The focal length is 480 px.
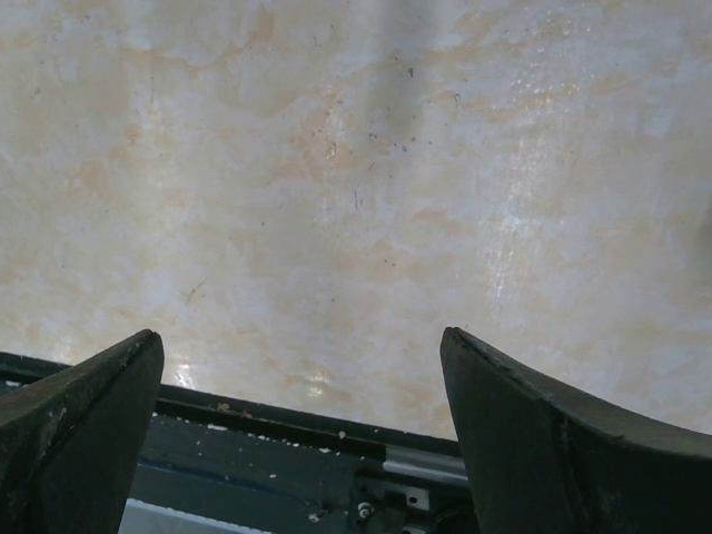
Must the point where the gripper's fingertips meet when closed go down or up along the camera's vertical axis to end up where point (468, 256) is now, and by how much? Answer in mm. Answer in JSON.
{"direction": "up", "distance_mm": 28}

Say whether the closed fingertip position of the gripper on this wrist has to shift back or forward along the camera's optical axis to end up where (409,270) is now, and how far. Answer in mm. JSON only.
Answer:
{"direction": "forward", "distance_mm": 175}

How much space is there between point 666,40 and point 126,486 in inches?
11.98

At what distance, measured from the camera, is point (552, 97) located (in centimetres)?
27.0

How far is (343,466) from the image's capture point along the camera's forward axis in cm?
40.1

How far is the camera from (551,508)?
3.36 inches

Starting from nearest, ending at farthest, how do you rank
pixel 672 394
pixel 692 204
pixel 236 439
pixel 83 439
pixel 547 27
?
1. pixel 83 439
2. pixel 547 27
3. pixel 692 204
4. pixel 672 394
5. pixel 236 439

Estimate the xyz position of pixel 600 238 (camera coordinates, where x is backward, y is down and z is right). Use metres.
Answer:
(-0.299, -0.017, 0.144)

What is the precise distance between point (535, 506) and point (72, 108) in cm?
34.5

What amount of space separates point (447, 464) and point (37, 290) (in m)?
0.364

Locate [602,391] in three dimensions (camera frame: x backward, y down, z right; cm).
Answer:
(-34.1, 8.5, 16.7)

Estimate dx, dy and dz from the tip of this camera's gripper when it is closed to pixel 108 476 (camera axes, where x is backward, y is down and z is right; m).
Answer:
(0.044, 0.026, -0.039)

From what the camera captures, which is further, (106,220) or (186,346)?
(186,346)

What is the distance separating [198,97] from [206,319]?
163 millimetres

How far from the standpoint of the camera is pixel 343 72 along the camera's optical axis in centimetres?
27.7

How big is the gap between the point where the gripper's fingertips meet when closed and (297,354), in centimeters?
22.3

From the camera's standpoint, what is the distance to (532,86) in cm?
26.9

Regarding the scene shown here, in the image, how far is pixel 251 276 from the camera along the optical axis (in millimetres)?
341

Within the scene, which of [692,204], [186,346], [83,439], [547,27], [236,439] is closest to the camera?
[83,439]

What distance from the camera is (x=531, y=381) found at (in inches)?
4.06

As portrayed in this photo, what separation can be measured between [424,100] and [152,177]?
185 millimetres

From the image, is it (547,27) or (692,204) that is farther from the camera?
(692,204)

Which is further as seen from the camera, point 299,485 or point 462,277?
point 299,485

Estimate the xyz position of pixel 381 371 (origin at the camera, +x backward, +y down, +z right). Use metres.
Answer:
(-0.359, 0.077, 0.018)

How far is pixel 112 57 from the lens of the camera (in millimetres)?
289

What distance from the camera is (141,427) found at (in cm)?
12.6

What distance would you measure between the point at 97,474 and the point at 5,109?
325 mm
